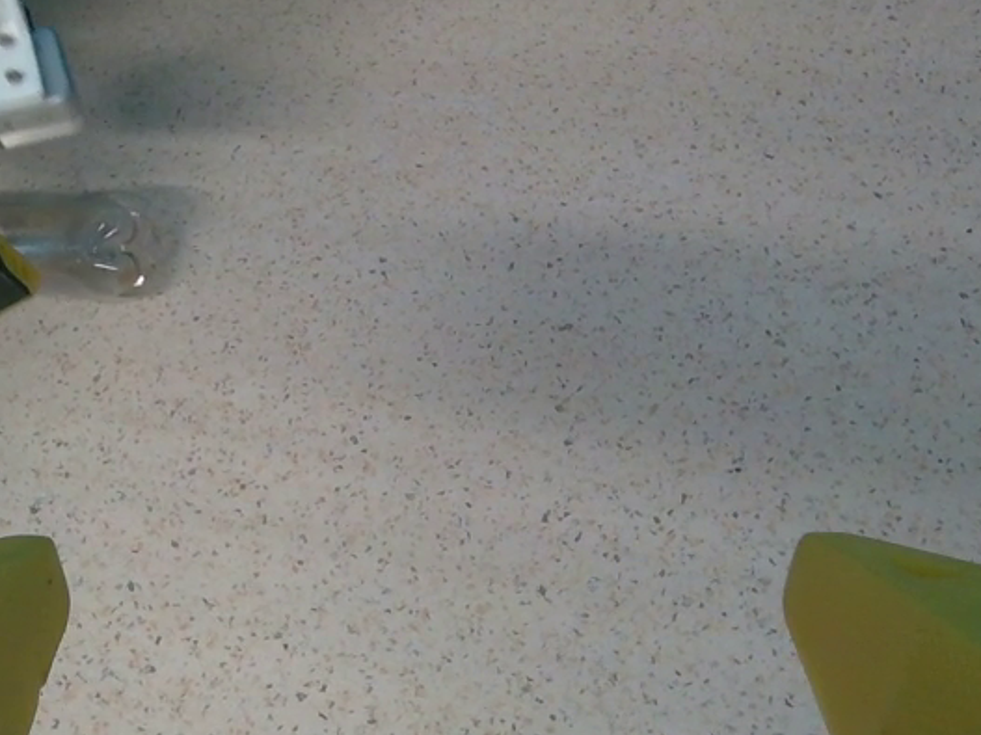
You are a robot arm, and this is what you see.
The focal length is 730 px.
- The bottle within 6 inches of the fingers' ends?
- no
